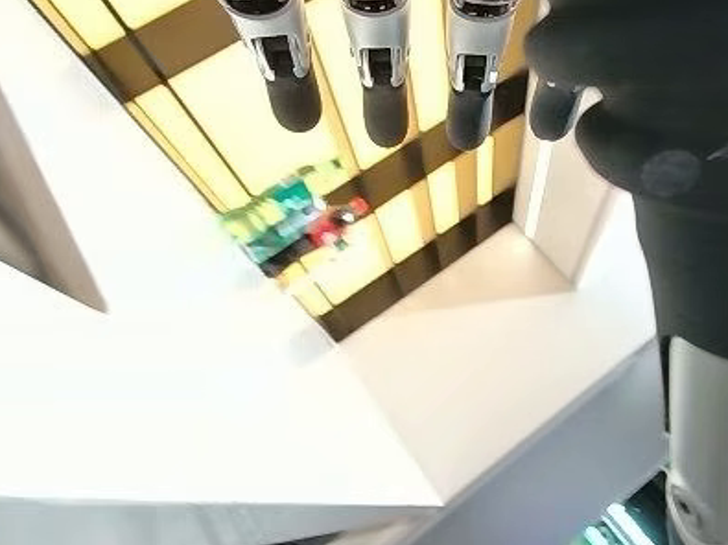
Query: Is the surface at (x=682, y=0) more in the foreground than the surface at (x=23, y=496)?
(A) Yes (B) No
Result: (A) Yes
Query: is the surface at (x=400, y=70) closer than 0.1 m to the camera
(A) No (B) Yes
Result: (A) No
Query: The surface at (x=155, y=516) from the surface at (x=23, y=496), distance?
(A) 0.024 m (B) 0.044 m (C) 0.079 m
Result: (C) 0.079 m
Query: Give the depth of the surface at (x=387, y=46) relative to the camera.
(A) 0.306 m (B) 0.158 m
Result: (B) 0.158 m
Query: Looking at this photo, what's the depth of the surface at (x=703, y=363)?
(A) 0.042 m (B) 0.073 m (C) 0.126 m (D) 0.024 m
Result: (B) 0.073 m
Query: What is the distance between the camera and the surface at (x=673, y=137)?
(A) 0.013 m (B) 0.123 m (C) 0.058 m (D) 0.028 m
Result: (C) 0.058 m
